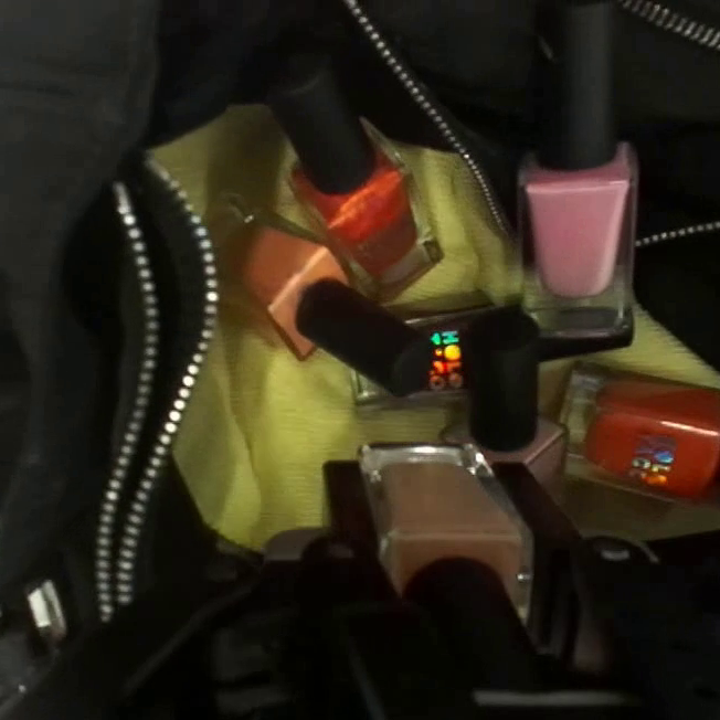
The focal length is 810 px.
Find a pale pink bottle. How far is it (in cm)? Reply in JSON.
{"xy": [580, 169], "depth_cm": 19.0}
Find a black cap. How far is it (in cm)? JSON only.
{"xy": [319, 119], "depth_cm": 18.2}
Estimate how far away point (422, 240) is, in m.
0.232
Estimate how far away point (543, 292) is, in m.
0.208
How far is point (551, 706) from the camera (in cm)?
9.6
